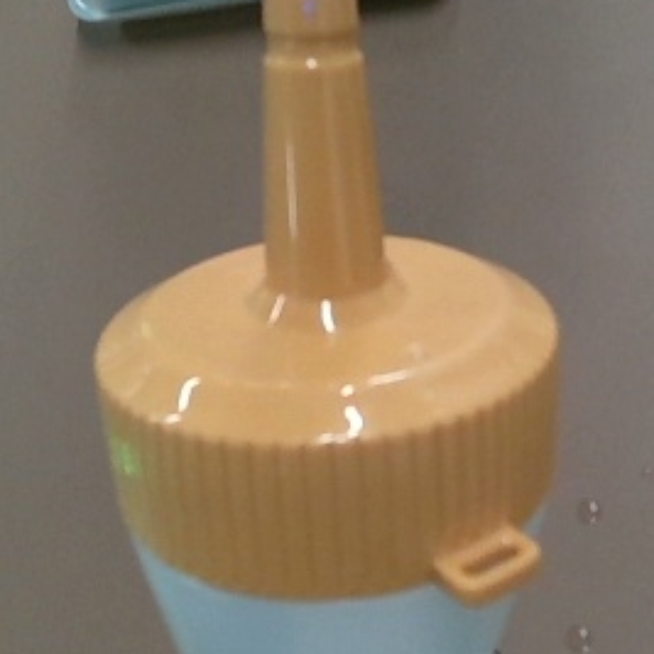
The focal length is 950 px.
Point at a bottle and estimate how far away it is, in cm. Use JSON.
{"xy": [329, 400], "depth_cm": 8.3}
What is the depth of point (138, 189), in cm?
46.2
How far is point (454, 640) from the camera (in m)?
0.103
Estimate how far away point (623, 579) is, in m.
0.363
